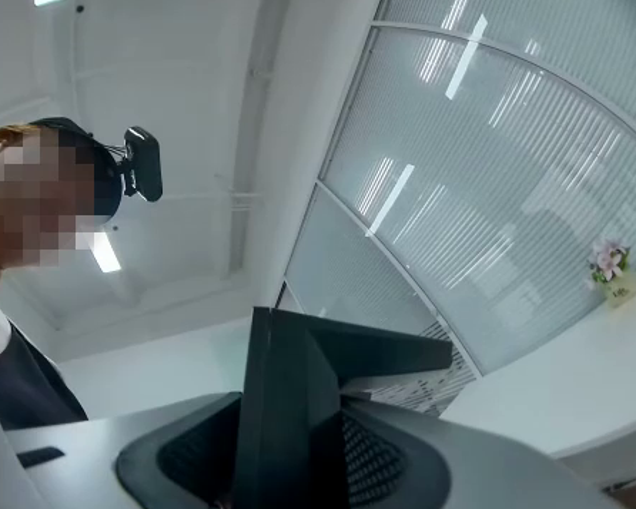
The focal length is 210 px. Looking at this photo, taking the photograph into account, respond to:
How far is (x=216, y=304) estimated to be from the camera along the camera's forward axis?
112.89 inches

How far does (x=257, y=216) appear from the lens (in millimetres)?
2617

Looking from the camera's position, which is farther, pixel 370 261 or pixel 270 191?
pixel 270 191

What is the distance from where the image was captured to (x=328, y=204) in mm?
1572

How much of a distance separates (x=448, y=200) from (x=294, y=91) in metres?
1.518

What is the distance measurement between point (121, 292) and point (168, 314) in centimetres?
72.2

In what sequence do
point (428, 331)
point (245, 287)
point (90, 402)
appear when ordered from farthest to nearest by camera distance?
point (245, 287)
point (90, 402)
point (428, 331)

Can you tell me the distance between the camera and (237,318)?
9.205 ft

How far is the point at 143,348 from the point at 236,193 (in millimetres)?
2323

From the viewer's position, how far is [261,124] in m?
2.158

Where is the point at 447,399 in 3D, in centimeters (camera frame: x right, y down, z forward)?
(71.1, 71.9, 91.5)

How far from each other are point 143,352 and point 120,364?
13.48 inches

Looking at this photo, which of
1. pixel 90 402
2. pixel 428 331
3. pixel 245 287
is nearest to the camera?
pixel 428 331

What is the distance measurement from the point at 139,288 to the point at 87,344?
109.9 cm

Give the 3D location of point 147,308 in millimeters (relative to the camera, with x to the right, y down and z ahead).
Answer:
(-2392, 699, 2389)

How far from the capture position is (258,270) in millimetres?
2827

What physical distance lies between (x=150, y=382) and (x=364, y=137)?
315.5 centimetres

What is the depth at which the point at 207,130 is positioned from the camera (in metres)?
1.819

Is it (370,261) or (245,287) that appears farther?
(245,287)

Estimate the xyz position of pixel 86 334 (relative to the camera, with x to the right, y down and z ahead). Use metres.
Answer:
(-3.151, 0.976, 1.787)

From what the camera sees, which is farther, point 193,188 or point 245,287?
point 245,287

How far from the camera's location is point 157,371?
6.205 feet

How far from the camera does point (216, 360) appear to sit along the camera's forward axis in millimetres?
2253
